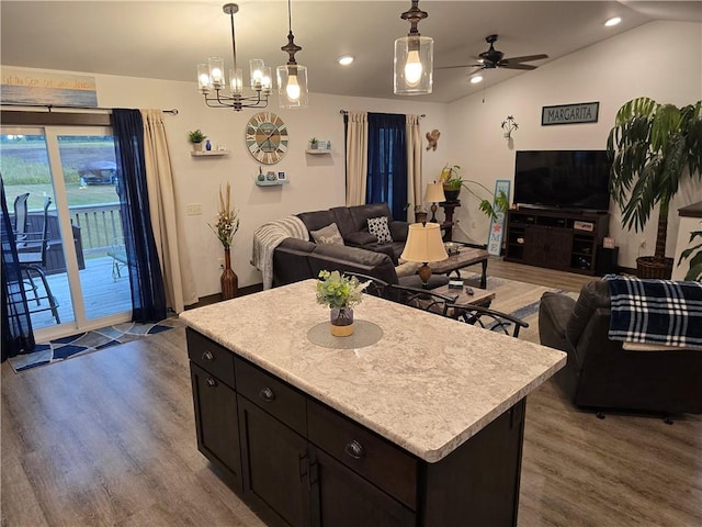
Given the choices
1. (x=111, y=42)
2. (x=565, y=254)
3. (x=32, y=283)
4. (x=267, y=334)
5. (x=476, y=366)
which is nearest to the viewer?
(x=476, y=366)

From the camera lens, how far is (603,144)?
6.29 m

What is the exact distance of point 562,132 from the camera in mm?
6680

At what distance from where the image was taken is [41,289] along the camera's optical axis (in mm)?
4441

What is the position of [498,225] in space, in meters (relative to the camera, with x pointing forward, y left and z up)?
(7.54, -2.46, 0.63)

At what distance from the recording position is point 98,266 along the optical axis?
4754 mm

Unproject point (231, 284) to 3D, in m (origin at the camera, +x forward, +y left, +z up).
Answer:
(5.25, 1.38, -0.25)

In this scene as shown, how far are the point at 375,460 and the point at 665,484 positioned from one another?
6.27 ft

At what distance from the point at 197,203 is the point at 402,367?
13.4 ft

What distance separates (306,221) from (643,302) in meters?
4.14

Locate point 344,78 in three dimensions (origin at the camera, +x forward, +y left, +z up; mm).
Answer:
(5703, 76, 2328)

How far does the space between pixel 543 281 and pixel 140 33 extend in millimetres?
5366

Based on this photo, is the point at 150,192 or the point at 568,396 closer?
the point at 568,396

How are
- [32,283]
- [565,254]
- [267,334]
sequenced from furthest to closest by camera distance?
[565,254] → [32,283] → [267,334]

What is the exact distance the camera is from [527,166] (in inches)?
273

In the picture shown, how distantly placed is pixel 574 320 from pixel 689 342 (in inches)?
23.3

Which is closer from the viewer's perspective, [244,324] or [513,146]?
[244,324]

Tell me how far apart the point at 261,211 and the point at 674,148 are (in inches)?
191

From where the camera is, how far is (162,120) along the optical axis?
183 inches

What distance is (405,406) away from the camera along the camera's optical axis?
142 centimetres

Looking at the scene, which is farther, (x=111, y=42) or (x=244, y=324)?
(x=111, y=42)

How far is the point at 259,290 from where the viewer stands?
5785 mm

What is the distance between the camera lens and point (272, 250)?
5.01 m
